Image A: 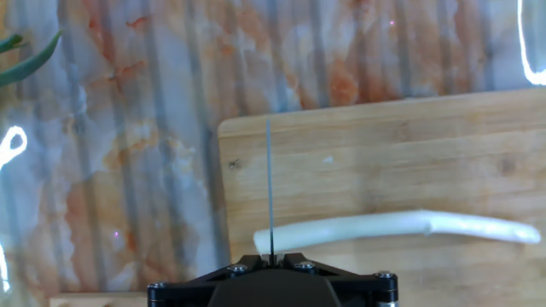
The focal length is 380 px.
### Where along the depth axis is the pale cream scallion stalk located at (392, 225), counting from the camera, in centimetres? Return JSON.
{"value_cm": 35.0}

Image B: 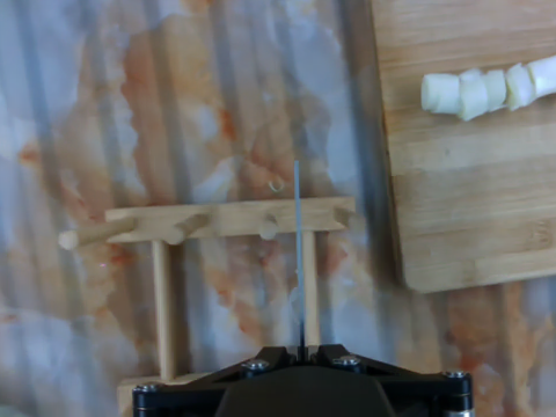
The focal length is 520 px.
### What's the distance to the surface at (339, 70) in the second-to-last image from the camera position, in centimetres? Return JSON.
{"value_cm": 37.5}

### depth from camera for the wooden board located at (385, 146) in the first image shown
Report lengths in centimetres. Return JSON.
{"value_cm": 36.2}

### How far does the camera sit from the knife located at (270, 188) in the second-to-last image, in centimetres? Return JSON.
{"value_cm": 36.6}

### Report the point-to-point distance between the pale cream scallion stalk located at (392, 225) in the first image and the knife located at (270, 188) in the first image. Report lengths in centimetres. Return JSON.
{"value_cm": 11.7}

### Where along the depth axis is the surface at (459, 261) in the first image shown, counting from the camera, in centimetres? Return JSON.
{"value_cm": 37.0}

